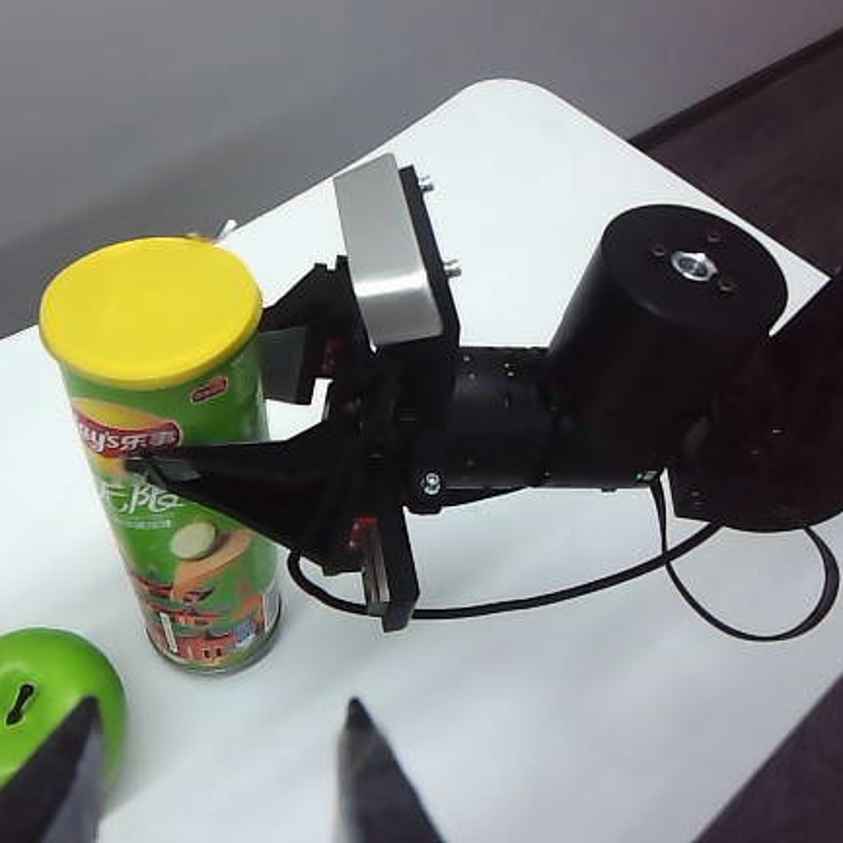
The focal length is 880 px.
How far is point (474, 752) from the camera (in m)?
0.41
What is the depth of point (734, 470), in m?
0.30
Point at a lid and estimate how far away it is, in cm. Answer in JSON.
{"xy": [145, 312], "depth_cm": 28.5}
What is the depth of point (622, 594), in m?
0.46
